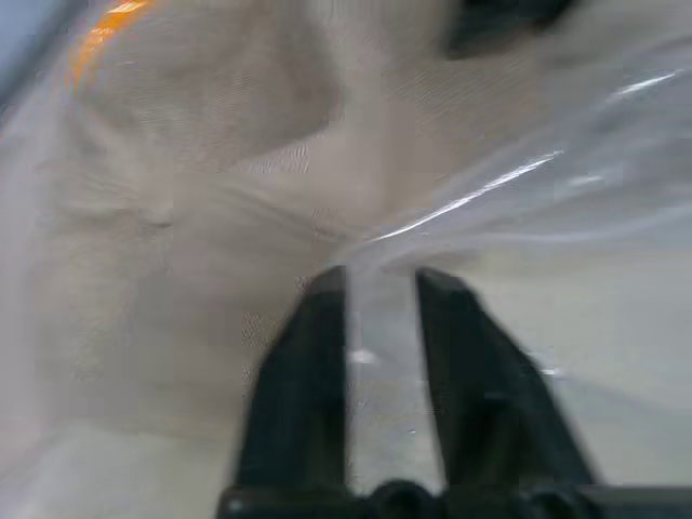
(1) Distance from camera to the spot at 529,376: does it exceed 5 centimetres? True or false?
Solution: true
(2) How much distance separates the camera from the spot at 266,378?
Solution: 6.7 centimetres
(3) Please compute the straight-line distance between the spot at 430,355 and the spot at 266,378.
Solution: 3.1 centimetres
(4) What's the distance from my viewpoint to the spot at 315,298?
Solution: 8.2 centimetres
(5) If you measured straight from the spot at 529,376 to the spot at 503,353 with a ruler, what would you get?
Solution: 0.5 centimetres
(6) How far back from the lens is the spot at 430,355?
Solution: 8.0 centimetres
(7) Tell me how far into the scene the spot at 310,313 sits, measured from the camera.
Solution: 7.8 centimetres
